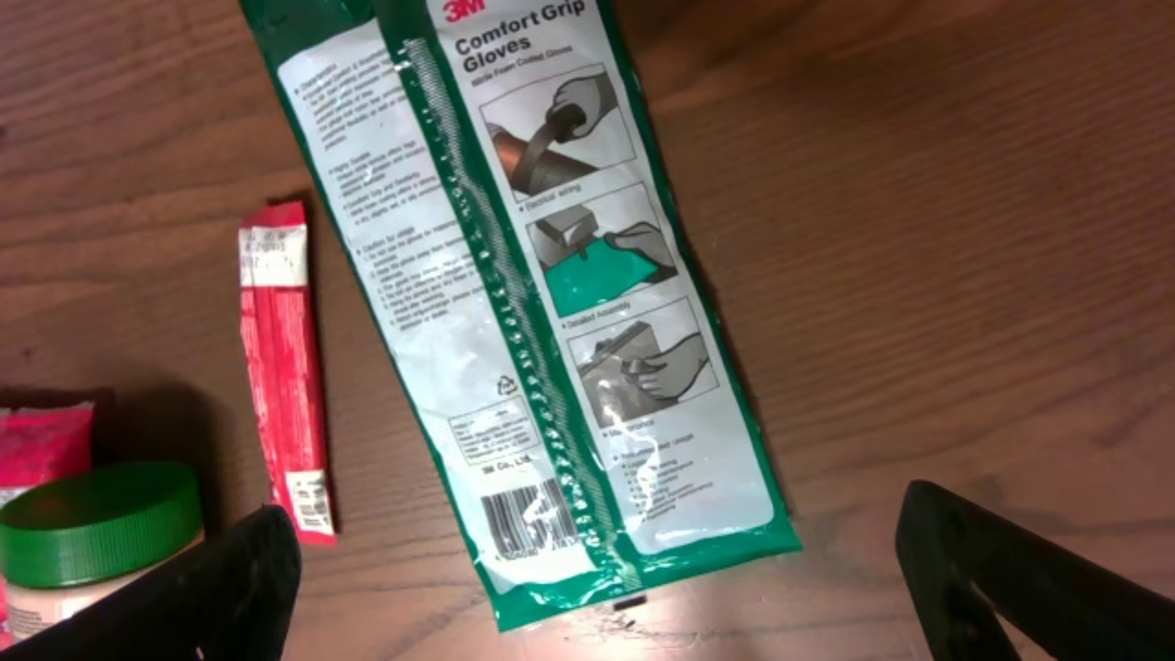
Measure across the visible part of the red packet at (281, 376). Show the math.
Physical size ~ 3.0 cm
Opposite edges: (251, 379), (319, 373)
Size in pixels = sqrt((319 - 251)**2 + (379 - 373)**2) = 68 px
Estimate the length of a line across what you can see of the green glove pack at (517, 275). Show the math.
Physical size ~ 12.8 cm
Opposite edges: (379, 324), (677, 220)
Size in pixels = sqrt((677 - 379)**2 + (324 - 220)**2) = 316 px
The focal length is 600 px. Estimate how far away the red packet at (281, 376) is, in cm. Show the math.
Depth = focal length * physical size / size in pixels = 600 * 3.0 / 68 = 26.5 cm
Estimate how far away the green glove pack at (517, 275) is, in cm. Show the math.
Depth = focal length * physical size / size in pixels = 600 * 12.8 / 316 = 24.3 cm
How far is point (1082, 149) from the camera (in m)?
0.224
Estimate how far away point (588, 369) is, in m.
0.236
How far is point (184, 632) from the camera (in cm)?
7.1
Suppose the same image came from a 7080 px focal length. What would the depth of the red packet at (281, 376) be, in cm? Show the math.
Depth = focal length * physical size / size in pixels = 7080 * 3.0 / 68 = 312.4 cm
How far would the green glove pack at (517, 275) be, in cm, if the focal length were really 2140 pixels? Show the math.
Depth = focal length * physical size / size in pixels = 2140 * 12.8 / 316 = 86.7 cm
